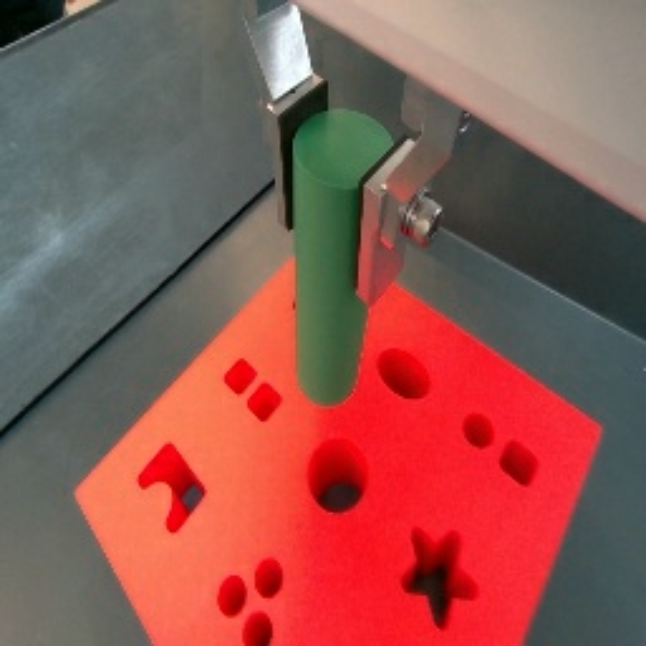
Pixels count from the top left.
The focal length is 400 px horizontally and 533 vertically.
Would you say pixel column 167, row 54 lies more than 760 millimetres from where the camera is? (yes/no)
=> no
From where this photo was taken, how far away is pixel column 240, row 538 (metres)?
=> Roughly 0.217 metres.
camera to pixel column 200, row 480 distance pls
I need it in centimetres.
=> The camera is 23.6 centimetres from pixel column 200, row 480.
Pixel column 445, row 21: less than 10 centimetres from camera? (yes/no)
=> yes
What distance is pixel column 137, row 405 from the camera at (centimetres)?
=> That's 32.8 centimetres.
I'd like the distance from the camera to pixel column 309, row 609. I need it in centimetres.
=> Its depth is about 19.7 centimetres.
